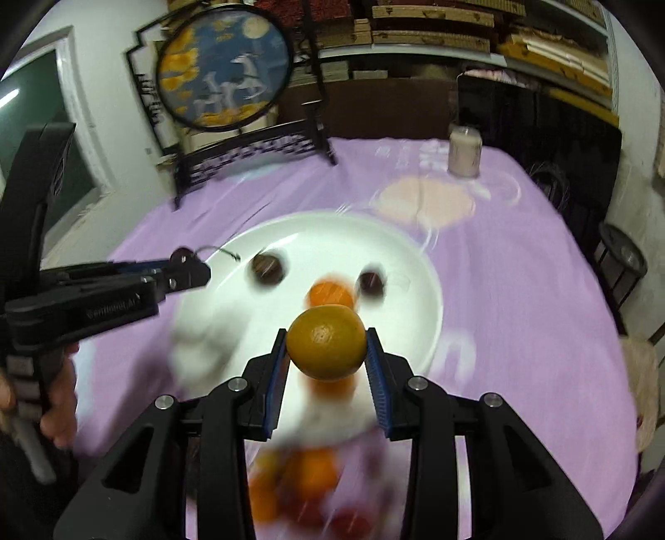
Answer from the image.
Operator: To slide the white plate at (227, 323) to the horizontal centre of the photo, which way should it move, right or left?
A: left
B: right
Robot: B
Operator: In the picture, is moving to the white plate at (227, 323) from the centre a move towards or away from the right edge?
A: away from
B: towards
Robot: A
